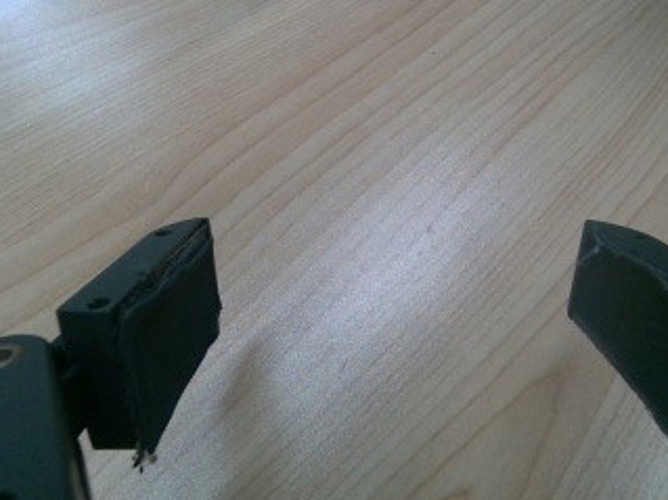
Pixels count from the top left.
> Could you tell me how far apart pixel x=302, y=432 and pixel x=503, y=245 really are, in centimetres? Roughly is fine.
That's roughly 8 centimetres.
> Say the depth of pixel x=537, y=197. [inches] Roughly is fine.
Roughly 6 inches from the viewpoint.
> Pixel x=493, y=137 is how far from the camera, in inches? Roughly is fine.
Looks like 6 inches.
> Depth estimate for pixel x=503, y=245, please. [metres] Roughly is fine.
Somewhere near 0.14 metres.
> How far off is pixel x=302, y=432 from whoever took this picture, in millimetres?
115 millimetres, roughly.
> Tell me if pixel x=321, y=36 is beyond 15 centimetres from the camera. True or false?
true
